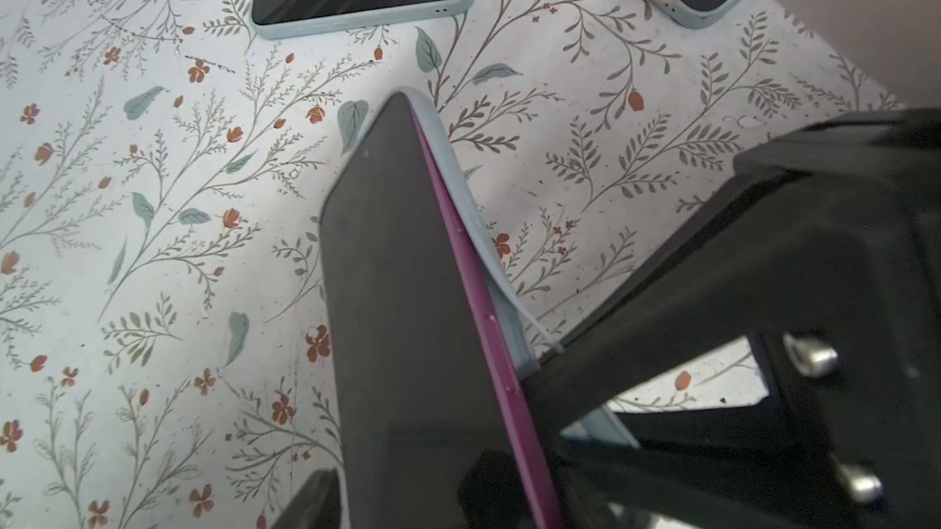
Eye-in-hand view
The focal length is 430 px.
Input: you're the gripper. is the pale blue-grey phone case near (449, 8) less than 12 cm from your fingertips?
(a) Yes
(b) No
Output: b
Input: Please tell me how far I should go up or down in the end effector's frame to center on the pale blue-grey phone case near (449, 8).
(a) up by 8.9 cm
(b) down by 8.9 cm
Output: a
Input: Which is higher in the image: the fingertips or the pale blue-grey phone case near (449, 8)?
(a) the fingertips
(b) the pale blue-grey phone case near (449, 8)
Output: b
